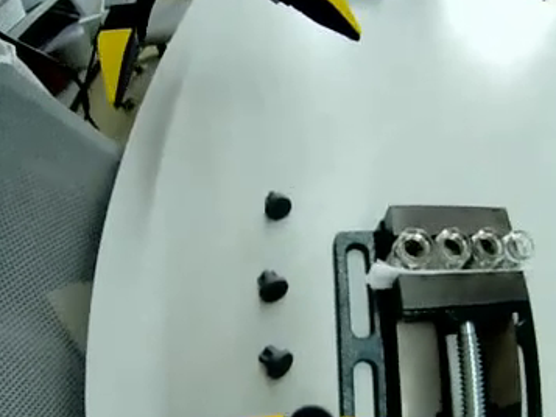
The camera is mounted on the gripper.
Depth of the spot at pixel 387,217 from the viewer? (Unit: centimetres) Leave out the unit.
18.2
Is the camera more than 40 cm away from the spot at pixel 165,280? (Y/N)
N
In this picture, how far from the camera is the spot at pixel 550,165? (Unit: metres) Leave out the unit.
0.235
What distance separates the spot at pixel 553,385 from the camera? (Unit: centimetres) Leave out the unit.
14.3
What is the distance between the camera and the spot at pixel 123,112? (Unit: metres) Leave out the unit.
1.421
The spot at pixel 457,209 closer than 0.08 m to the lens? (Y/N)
N
